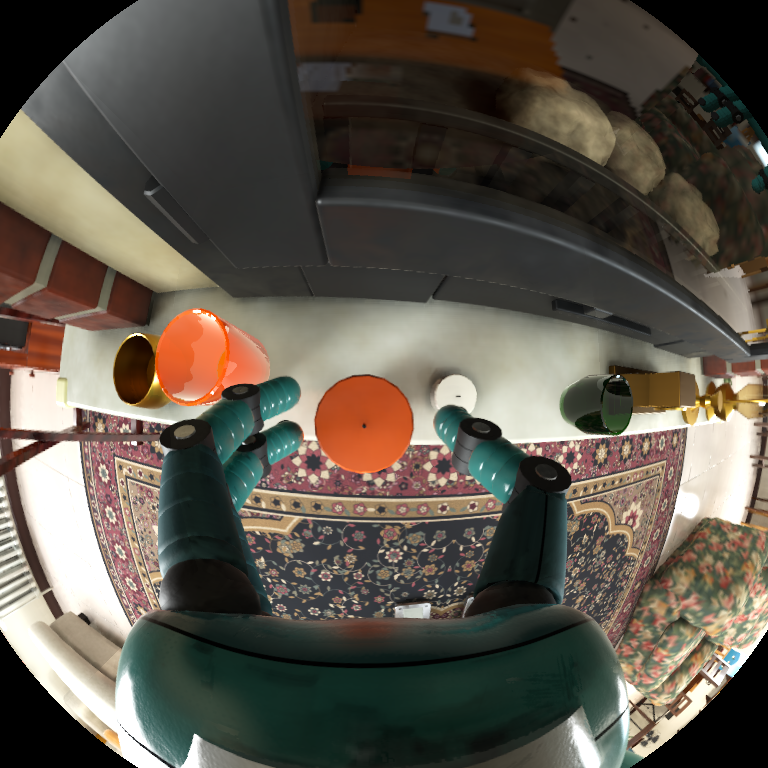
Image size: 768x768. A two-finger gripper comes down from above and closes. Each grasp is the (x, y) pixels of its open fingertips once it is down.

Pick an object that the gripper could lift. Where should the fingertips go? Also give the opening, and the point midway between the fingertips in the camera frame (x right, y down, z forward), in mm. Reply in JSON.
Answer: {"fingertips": [[305, 424], [423, 411]], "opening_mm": 65, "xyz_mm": [-10, 18, 147]}

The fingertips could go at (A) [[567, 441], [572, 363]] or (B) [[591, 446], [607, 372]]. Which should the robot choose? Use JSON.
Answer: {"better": "B", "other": "slips"}

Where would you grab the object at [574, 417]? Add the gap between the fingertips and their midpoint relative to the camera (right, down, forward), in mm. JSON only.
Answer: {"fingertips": [[593, 444], [595, 364]], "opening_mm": 79, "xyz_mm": [207, 20, 213]}

